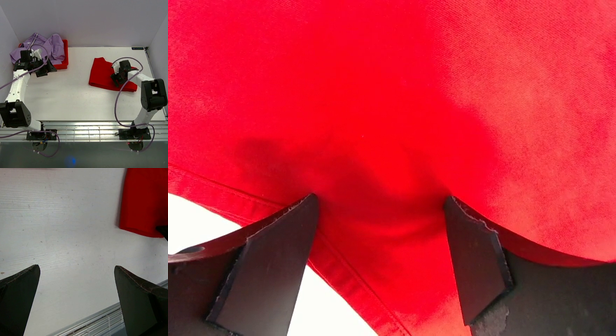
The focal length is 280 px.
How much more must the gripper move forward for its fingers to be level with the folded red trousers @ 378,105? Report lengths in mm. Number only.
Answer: 29
